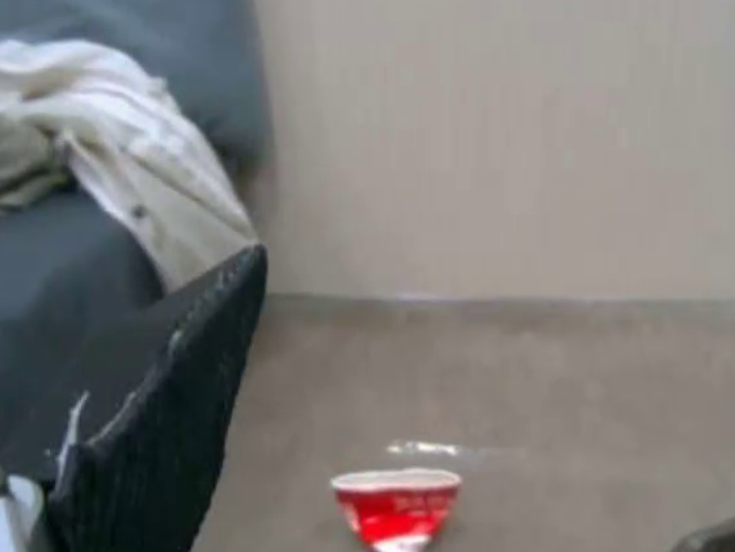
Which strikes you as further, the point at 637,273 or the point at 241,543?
the point at 637,273

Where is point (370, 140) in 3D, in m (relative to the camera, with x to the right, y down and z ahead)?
(0.010, -0.199, 1.287)

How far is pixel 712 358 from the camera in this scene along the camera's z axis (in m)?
1.117

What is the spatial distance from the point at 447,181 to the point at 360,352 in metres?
0.310

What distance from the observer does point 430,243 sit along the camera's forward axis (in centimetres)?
132.7

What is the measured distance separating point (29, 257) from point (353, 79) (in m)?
0.628

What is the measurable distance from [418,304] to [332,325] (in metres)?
0.184

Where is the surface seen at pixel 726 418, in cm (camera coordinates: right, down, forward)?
(58.1, 17.5, 97.5)

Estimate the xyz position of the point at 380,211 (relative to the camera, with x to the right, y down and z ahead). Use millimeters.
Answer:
(32, -97, 1325)

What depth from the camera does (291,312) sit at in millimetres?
1351

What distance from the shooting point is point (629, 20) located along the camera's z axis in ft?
3.788

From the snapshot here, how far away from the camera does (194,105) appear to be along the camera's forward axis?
1157 millimetres

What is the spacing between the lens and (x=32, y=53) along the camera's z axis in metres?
1.087

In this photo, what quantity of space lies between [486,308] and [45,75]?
0.827m

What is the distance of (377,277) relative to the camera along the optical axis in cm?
136.3

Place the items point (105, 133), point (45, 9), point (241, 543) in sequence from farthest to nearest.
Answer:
1. point (45, 9)
2. point (105, 133)
3. point (241, 543)

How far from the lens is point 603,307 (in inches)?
50.62

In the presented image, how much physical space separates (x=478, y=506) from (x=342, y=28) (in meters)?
0.721

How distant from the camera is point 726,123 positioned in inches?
46.31

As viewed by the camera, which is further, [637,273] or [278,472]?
[637,273]

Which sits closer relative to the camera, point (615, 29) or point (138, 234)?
point (138, 234)

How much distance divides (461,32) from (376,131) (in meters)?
0.220

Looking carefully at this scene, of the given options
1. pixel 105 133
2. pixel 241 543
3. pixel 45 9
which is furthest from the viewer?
pixel 45 9
